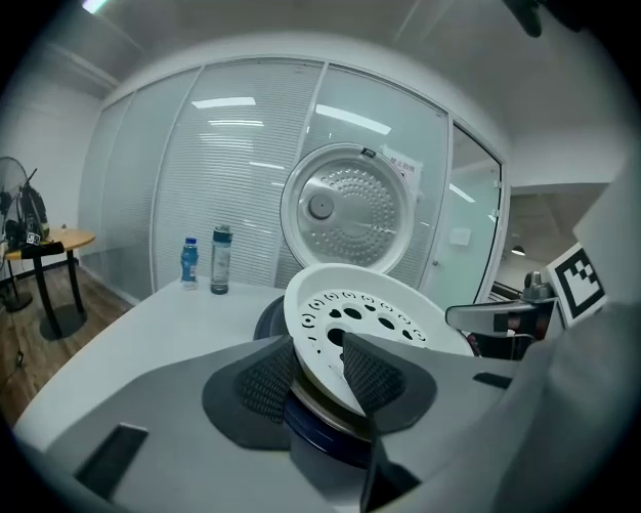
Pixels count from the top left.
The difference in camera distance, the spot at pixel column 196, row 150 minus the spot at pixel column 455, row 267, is -0.78 m.
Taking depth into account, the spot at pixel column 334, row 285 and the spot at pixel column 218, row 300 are 0.51 m apart.
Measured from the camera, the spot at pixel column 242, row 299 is 0.54 m away.
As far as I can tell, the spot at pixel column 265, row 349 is 0.08 m from the camera.
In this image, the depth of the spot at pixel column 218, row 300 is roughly 0.49 m.
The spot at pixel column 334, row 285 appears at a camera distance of 0.18 m.
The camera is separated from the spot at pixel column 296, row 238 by 0.26 m.
